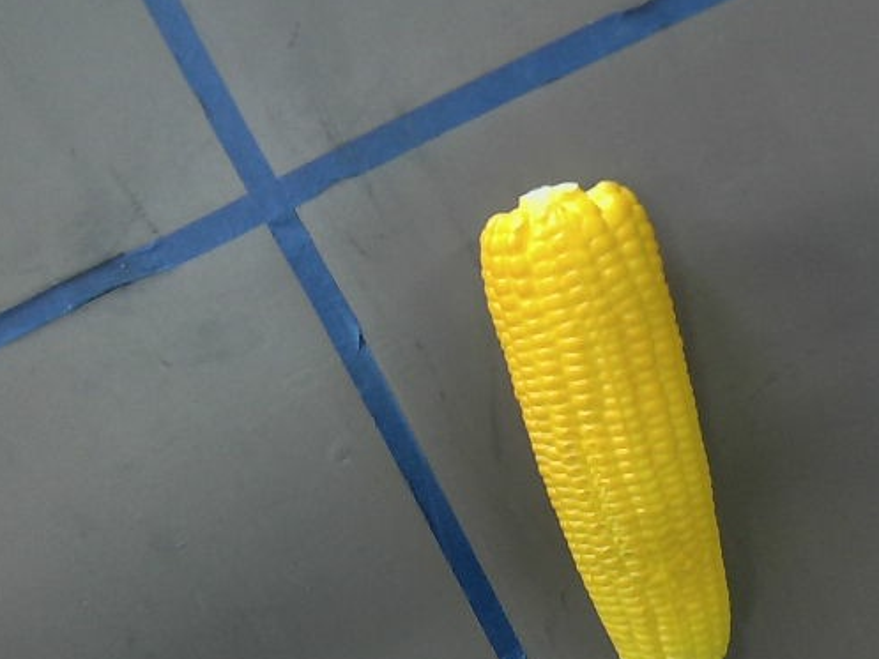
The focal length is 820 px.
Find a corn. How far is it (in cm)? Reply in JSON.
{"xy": [580, 306], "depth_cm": 21.9}
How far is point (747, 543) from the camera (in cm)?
28.4
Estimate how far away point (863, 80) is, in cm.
24.7
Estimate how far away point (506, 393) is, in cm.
27.2
